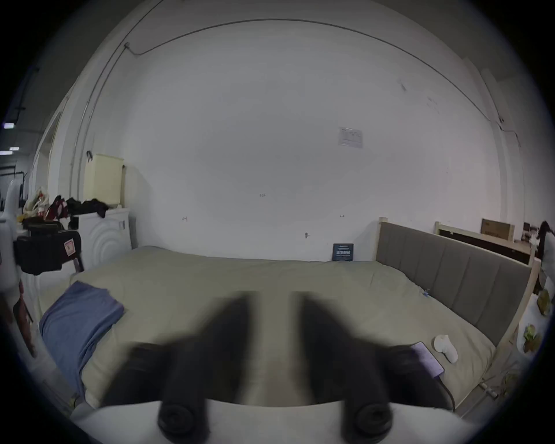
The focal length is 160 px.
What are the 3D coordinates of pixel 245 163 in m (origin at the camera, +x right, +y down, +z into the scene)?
(-0.238, -0.434, 1.152)

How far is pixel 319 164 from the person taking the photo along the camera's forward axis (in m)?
1.146

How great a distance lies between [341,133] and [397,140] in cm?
57.6

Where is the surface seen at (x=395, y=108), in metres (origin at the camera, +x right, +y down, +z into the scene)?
(1.125, -1.091, 1.050)

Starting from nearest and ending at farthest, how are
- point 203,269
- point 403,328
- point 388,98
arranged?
point 403,328, point 203,269, point 388,98

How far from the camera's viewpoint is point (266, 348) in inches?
15.44

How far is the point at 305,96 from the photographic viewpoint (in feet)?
3.527

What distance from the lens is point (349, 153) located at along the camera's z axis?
3.707 feet

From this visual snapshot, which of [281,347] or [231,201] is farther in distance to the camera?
[231,201]

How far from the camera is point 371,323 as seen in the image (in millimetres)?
467

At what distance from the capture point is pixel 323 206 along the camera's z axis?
1.183 meters

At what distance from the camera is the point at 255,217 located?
1196 millimetres

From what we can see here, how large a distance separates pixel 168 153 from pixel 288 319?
1.501 meters

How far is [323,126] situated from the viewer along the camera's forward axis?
1.108 m

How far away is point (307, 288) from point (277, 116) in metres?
1.211

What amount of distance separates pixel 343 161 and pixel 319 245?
676mm

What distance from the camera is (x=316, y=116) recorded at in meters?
1.097

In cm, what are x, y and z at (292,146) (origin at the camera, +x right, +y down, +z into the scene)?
(10.8, -55.9, 113.3)

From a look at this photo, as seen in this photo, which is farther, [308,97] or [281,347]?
[308,97]

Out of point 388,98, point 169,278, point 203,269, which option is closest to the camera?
point 169,278

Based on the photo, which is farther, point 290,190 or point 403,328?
point 290,190

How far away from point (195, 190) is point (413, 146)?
1993 mm

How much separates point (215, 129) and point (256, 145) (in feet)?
1.239
